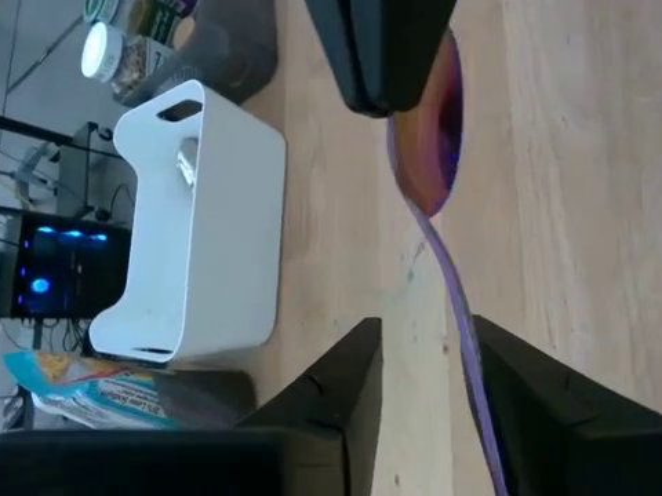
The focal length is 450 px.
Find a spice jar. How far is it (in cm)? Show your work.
Location: (119, 57)
Endpoints: (110, 83), (134, 36)
Span in pixels = sqrt((134 - 110)**2 + (83 - 36)**2) = 53 px
True span ~ 4.3 cm
Distance = focal length * true span / span in pixels = 450 * 4.3 / 53 = 36.5 cm
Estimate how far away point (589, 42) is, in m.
0.231
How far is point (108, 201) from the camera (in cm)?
262.4
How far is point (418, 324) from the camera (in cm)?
27.2
